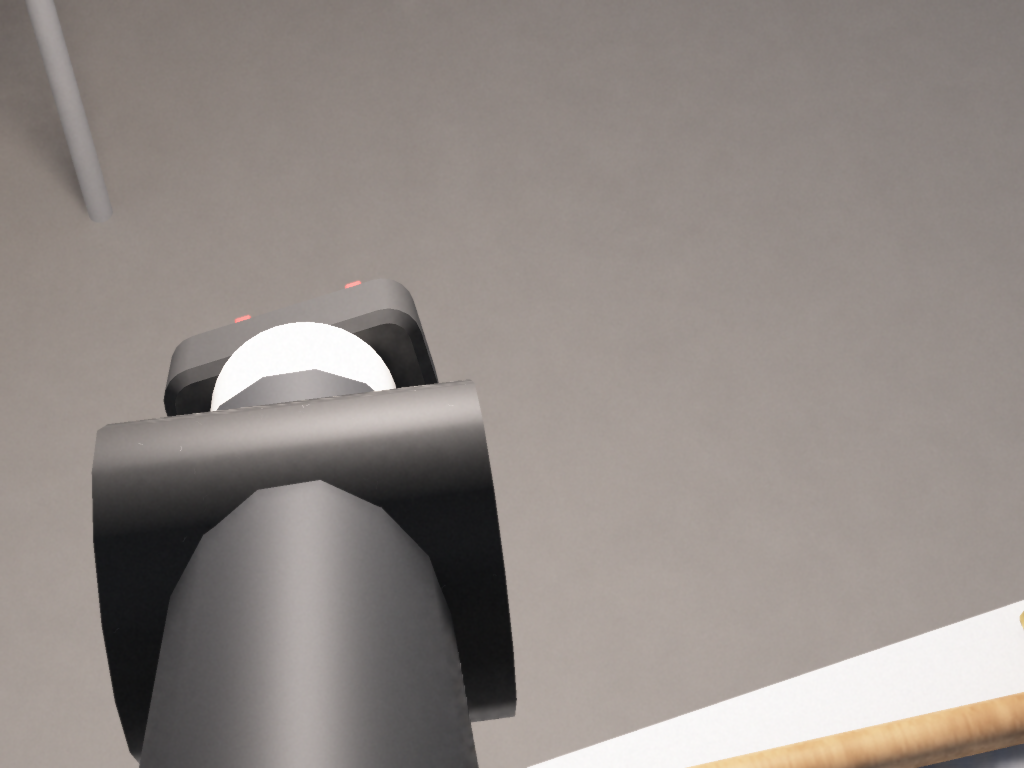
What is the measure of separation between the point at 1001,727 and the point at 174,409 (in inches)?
19.59

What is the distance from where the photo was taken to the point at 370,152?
227.3 centimetres

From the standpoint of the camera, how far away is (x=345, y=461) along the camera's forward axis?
48.6 cm

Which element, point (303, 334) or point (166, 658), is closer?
point (166, 658)

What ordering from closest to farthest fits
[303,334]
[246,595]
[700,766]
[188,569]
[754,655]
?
[246,595], [188,569], [303,334], [700,766], [754,655]

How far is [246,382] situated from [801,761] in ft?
1.486

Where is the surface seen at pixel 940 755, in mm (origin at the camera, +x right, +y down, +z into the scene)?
(214, 185, 949)

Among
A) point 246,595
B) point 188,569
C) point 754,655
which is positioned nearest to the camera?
point 246,595

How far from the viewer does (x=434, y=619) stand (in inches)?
17.17

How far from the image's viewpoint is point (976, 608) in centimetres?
190.8

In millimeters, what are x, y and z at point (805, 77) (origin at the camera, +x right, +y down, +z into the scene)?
(360, -376, 2336)

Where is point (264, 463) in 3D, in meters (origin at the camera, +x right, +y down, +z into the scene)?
(-0.063, 0.020, 0.486)

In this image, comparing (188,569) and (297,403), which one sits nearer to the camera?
(188,569)

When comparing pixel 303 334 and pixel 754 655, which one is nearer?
pixel 303 334

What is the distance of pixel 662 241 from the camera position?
2.188 m

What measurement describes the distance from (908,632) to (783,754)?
38.90 inches

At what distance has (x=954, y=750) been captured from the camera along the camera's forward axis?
949mm

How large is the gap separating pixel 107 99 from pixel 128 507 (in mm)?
1931

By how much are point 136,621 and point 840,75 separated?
77.97 inches

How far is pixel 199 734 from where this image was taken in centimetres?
36.3

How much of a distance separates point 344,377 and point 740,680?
4.426 ft

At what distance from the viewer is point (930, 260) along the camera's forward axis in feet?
7.110

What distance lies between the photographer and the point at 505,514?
6.492 ft
